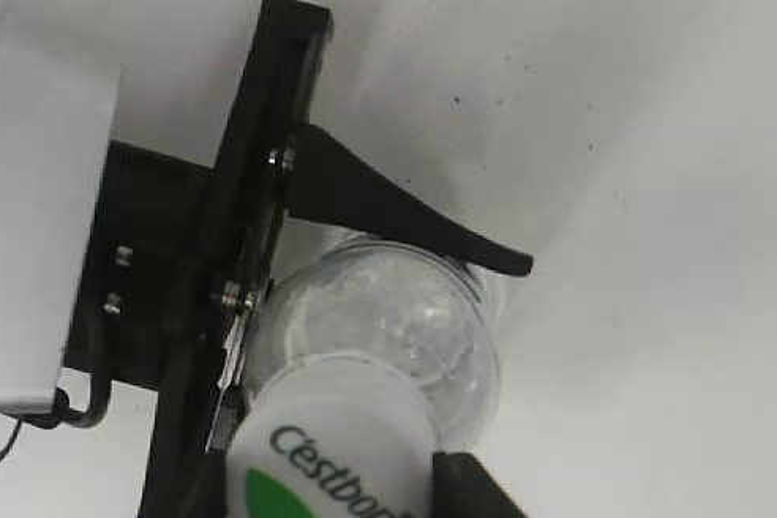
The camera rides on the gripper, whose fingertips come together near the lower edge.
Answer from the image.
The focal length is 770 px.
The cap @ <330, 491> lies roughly 0.01 m from the fingertips.
